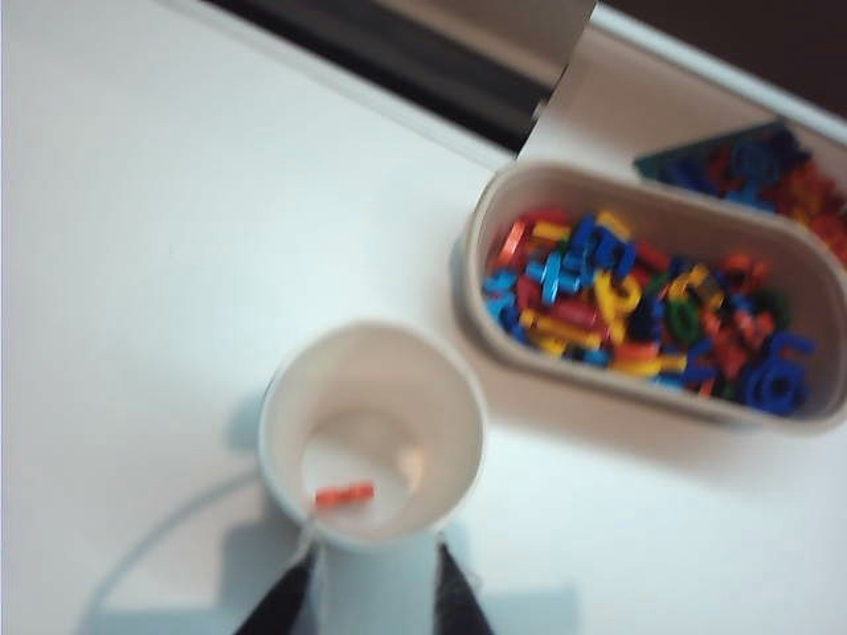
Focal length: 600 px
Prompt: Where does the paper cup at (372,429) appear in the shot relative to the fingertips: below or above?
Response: Above

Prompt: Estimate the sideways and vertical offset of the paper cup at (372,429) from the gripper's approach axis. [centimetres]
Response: Left 2.0 cm, then down 10.3 cm

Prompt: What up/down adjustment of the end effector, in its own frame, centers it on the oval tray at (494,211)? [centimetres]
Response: Down 2.9 cm

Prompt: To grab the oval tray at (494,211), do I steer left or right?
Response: Right

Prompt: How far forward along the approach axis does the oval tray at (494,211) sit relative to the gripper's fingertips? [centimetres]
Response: 21.8 cm

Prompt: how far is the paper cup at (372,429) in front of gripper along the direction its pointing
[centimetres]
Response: 14.1 cm

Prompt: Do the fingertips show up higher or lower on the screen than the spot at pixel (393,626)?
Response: Higher

